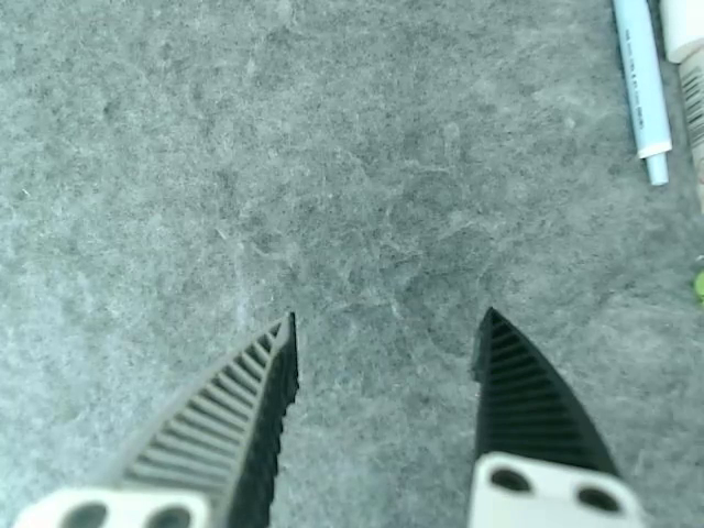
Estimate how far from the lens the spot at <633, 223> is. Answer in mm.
174 millimetres

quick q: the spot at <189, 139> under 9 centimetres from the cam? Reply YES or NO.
NO

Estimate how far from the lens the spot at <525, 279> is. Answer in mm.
172 millimetres

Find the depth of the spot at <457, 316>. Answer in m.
0.170 metres

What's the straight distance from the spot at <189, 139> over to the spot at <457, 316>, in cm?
11.5 centimetres

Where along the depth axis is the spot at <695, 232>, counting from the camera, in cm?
17.3 centimetres

